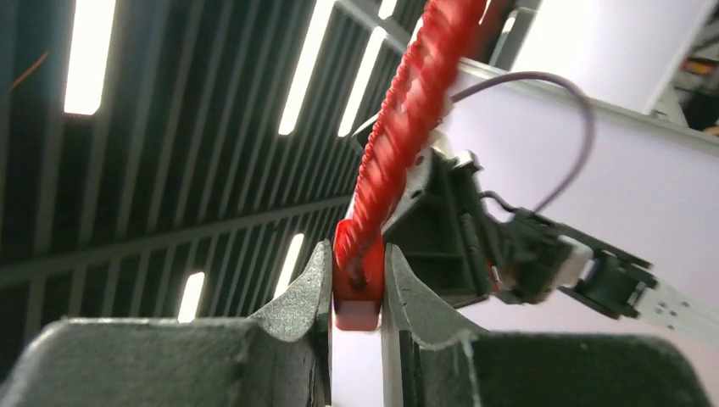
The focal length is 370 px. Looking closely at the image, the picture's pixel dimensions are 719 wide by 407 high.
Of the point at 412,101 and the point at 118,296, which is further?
the point at 118,296

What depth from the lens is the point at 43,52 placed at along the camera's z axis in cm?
120.9

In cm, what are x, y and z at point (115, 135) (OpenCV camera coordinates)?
(-107.0, -30.7, 154.9)

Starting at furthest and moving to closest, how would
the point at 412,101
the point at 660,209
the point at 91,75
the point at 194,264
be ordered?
the point at 194,264 > the point at 91,75 > the point at 660,209 > the point at 412,101

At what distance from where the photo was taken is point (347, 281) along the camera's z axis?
10.9cm

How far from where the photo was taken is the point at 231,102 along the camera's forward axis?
1.973 meters

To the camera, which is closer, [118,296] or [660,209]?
[660,209]

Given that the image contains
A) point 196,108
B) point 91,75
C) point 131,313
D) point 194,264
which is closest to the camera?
point 91,75

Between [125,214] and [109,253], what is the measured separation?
19.8cm

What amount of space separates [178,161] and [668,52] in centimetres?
370.5

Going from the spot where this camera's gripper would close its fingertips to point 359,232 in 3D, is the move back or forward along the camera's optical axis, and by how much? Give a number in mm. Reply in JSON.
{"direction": "back", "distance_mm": 56}

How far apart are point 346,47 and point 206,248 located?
1673mm

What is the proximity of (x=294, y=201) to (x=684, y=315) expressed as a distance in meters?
2.640

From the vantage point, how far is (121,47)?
141.5cm

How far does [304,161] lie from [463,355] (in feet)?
9.214

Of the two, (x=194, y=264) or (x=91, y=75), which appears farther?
(x=194, y=264)

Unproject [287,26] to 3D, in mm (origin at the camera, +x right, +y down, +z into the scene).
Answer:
(-448, -1031, 2083)

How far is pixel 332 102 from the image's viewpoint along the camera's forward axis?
9.029ft

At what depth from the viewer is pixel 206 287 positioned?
8.066 ft

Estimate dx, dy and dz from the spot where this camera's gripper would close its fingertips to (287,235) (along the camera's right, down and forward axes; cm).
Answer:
(-65.0, 21.7, 289.7)

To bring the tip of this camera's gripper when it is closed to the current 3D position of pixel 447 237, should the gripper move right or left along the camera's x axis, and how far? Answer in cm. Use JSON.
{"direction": "right", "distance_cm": 4.9}

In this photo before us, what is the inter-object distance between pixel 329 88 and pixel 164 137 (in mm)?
1265

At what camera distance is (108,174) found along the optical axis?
62.79 inches

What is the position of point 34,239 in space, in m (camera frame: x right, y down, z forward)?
(-1.317, 0.129, 1.436)

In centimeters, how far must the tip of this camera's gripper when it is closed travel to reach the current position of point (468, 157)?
12.2

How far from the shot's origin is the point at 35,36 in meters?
1.168

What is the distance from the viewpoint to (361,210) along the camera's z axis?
0.090 m
